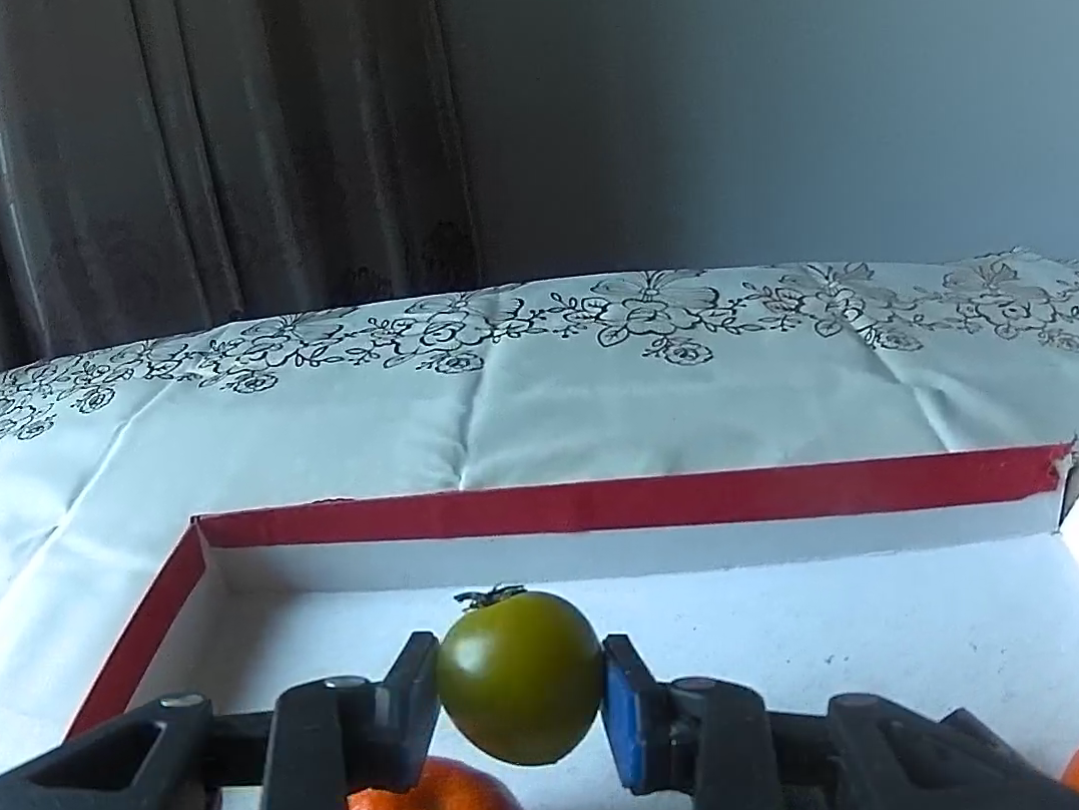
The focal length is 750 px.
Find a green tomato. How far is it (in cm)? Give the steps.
Location: (519, 663)
Endpoints: (519, 588), (519, 764)
Size in the image = 764 - 588 = 176 px
Physical size ~ 3.3 cm
Depth = focal length * physical size / size in the image = 750 * 3.3 / 176 = 14.1 cm
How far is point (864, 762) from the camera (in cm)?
7.4
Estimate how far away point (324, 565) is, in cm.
24.8
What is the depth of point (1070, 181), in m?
0.74
